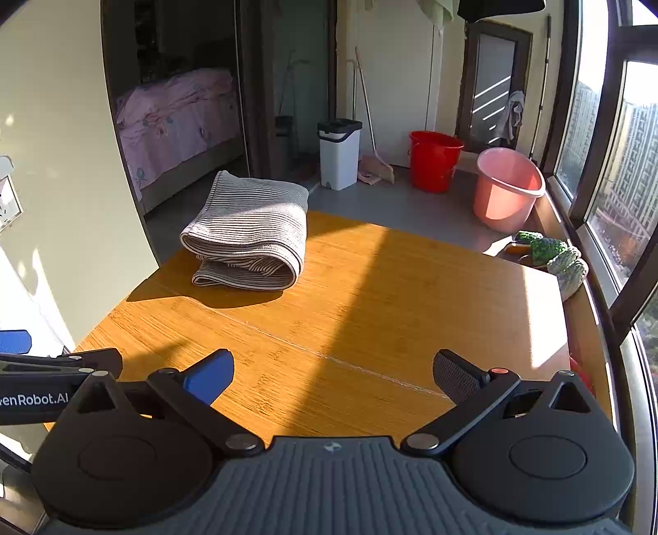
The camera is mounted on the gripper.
Query: Give me the depth of the folded striped garment at pixel [251, 231].
A. 16.5 cm
B. 24.4 cm
C. 36.0 cm
D. 53.3 cm
Result: C
Query: Give me the depth of the spot at pixel [491, 63].
A. 261.0 cm
B. 131.7 cm
Result: B
Query: Give me the depth of the spot at pixel [542, 258].
A. 47.8 cm
B. 104.4 cm
C. 228.2 cm
D. 21.9 cm
Result: B
